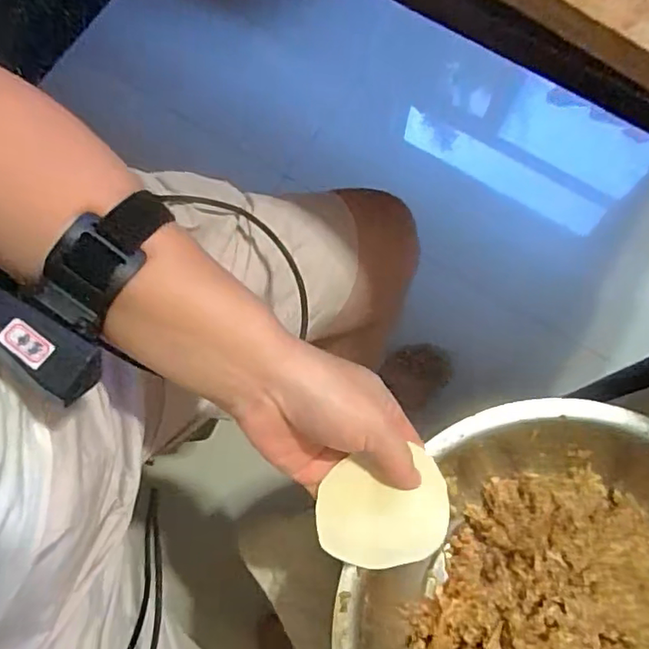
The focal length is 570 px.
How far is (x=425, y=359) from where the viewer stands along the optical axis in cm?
91.5

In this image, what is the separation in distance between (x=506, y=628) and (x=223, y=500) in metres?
0.570

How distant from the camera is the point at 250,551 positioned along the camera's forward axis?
51.9cm

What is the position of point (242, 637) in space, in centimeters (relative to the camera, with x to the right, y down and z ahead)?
(-10.9, 42.5, 73.3)

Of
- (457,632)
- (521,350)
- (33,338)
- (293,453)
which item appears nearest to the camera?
(33,338)

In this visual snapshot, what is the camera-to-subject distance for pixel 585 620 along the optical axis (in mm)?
417

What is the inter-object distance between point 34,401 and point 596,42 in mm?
347

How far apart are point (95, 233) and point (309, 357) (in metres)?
0.121

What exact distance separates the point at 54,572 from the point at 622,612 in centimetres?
41.7

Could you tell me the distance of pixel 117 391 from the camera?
39.3 cm

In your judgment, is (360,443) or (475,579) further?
(475,579)

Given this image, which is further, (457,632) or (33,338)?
(457,632)

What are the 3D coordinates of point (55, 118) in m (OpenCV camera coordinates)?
(-0.133, -0.099, 0.297)

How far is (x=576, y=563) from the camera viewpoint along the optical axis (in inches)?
17.09

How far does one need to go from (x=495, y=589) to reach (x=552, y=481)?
0.106 metres

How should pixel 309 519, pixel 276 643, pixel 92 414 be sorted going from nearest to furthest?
pixel 92 414
pixel 309 519
pixel 276 643

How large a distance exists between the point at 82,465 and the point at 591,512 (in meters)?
0.401

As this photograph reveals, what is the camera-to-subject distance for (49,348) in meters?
0.280

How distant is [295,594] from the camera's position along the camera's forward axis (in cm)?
49.3

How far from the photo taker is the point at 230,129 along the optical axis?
6.763 feet

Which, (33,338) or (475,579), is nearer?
(33,338)

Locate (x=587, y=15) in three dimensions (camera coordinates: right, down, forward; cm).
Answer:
(11.8, -13.5, 26.5)

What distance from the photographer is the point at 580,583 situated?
1.402 ft
